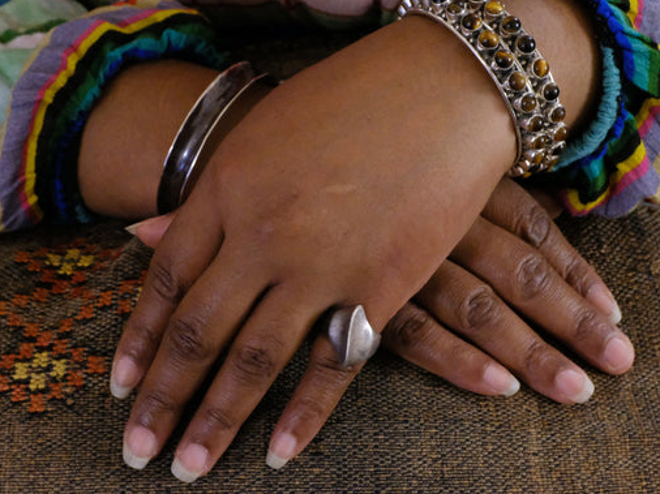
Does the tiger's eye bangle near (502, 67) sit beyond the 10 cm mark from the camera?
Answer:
Yes.
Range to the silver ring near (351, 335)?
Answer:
Estimated at 34.7 cm.
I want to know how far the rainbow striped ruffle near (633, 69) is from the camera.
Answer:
About 38.2 cm from the camera.
